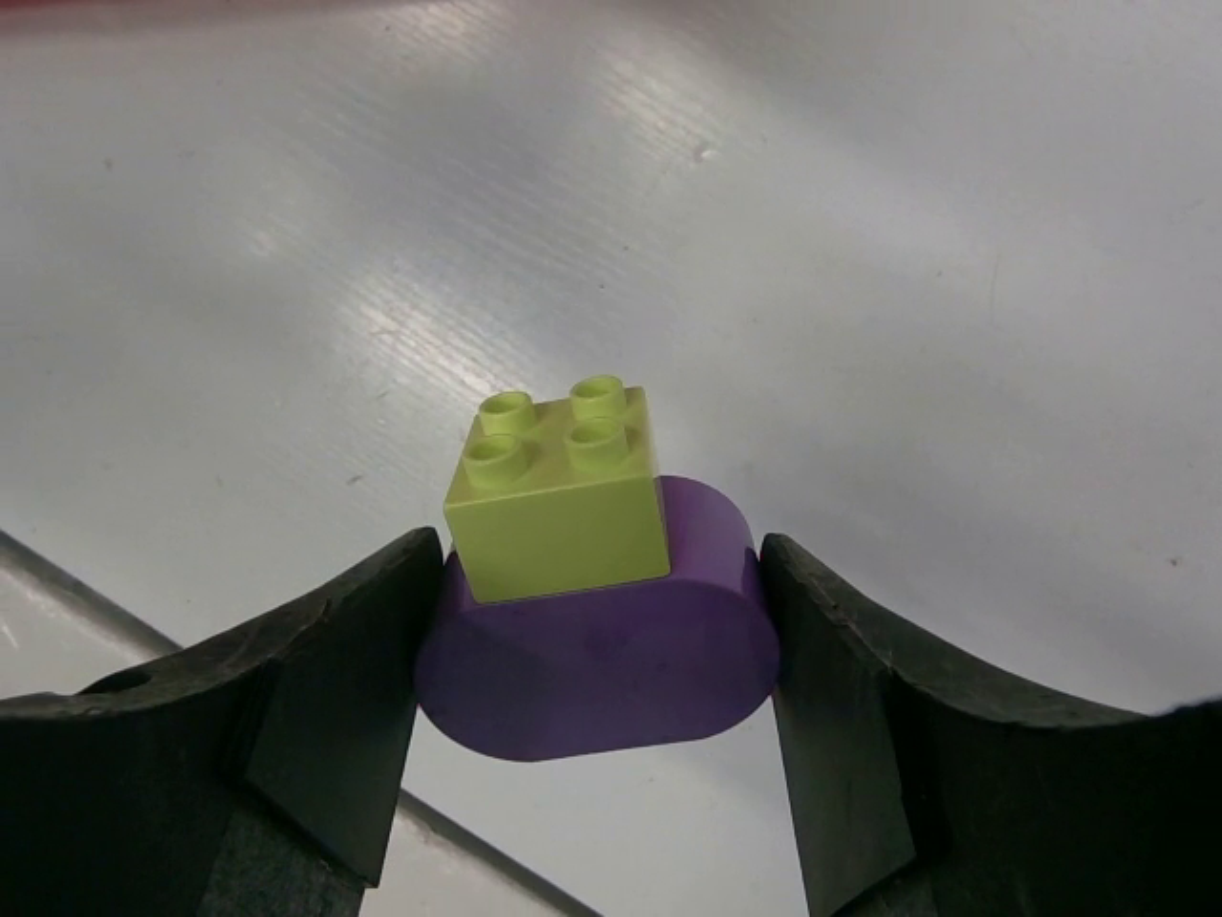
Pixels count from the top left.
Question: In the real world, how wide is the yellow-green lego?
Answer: about 1.2 inches

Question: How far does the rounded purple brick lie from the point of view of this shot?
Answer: about 4.9 inches

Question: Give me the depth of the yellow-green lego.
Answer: about 4.4 inches

